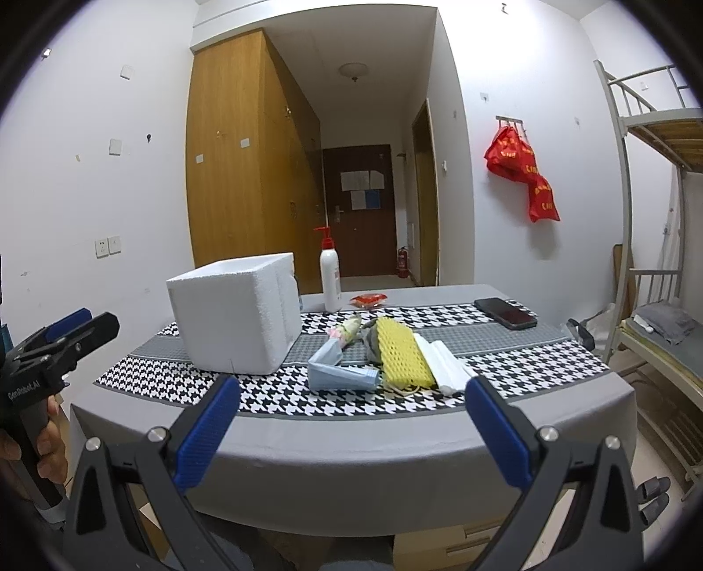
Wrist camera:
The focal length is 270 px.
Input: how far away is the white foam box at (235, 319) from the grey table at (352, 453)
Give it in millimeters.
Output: 242 mm
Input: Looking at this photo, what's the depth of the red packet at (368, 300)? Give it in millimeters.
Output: 642 mm
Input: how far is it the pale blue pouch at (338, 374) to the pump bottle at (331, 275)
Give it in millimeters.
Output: 329 mm
